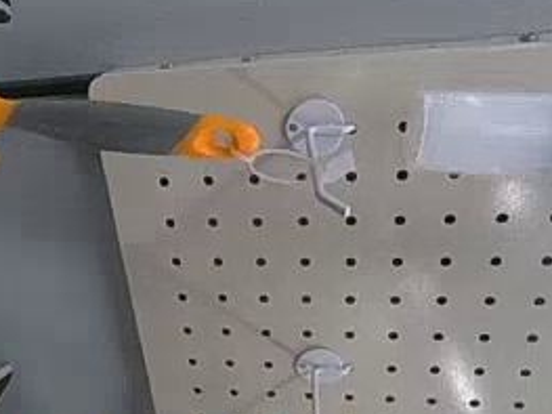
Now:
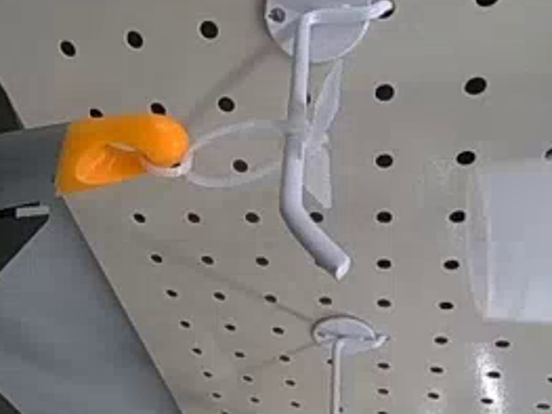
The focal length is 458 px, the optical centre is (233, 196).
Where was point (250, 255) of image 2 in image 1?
[256, 293]
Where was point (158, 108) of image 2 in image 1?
[209, 179]
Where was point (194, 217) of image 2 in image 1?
[218, 261]
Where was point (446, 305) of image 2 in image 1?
[393, 335]
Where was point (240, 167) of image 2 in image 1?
[257, 222]
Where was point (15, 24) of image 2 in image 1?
hidden
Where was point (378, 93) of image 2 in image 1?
[347, 176]
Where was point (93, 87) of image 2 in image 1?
[167, 163]
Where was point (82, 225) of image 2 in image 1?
[128, 268]
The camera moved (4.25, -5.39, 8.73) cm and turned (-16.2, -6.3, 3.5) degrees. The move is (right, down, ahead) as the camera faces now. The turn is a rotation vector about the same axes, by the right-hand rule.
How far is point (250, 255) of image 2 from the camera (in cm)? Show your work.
Match in image 1: (256, 293)
Lens distortion: small
With the camera's turn undone = (256, 293) rotated by (16.2, 6.3, -3.5) degrees = (308, 159)
Shift in y = 159 − 255 = -96 px
Pixels from centre = 159 − 196 = -37 px
Depth = (focal length × move down − pixels from centre × move ahead) ÷ shift = (458 × (-5.39) − (-37) × 8.73) ÷ (-96) = (-2468.62 − (-323.01)) ÷ (-96) = -2145.61 ÷ (-96) = 22.4 cm
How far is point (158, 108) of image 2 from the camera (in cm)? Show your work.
Match in image 1: (209, 179)
Lens distortion: small
With the camera's turn undone = (209, 179) rotated by (16.2, 6.3, -3.5) degrees = (255, 44)
Shift in x = 255 − 158 = 97 px
Pixels from centre = 255 − 233 = 22 px
Depth = (focal length × move right − pixels from centre × move ahead) ÷ shift = (458 × 4.25 − 22 × 8.73) ÷ 97 = (1946.5 − 192.06) ÷ 97 = 1754.44 ÷ 97 = 18.1 cm
